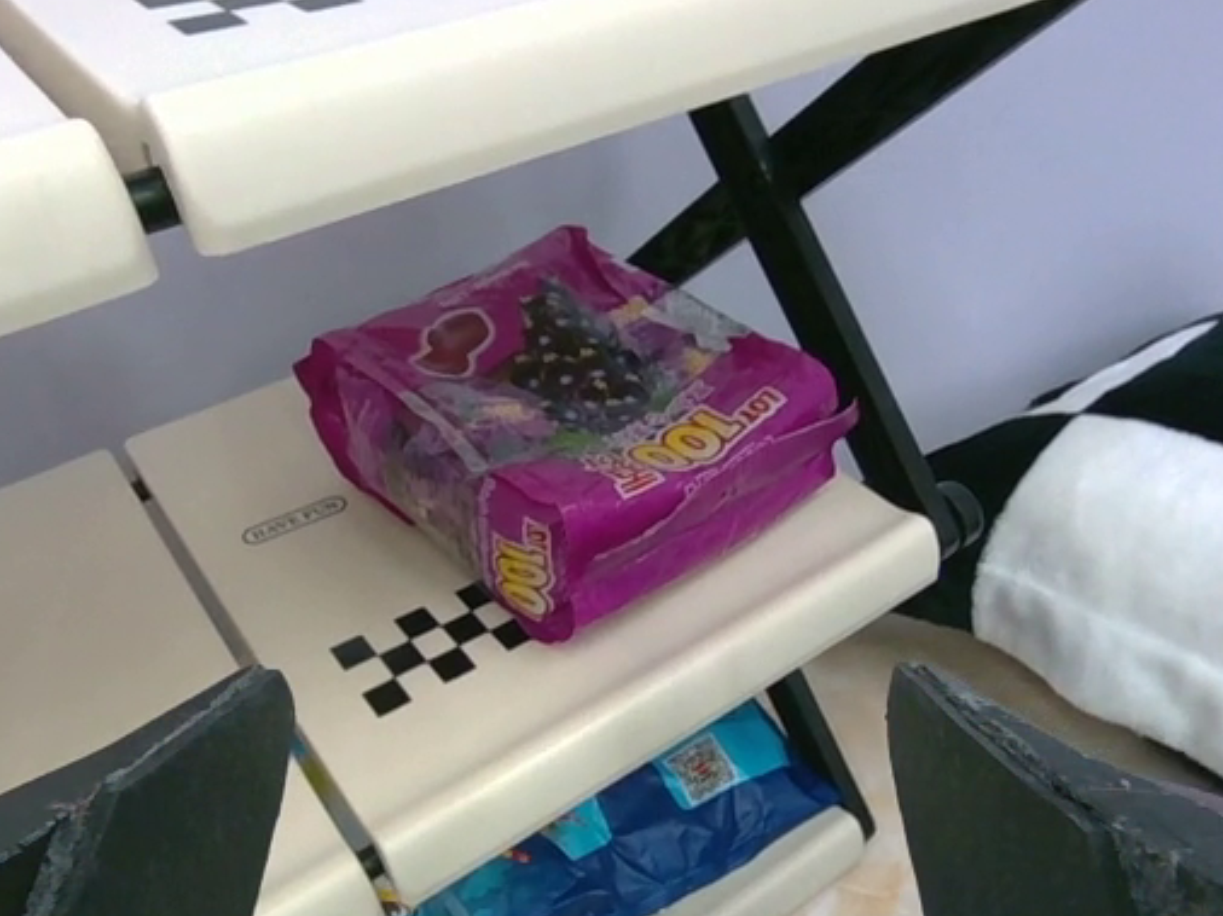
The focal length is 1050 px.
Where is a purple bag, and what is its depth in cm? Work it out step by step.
Position in the image: (559, 414)
Edge pixels: (396, 513), (743, 326)
Size in the image = √((743 - 396)² + (513 - 326)²) = 394 px
Real size ≈ 14.8 cm
Distance from the camera = focal length × real size / size in the image = 1050 × 14.8 / 394 = 39.4 cm
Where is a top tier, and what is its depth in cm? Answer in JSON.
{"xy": [317, 100], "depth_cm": 16.6}
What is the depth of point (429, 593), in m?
0.37
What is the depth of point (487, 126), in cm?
18.2
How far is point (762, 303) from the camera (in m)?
0.62
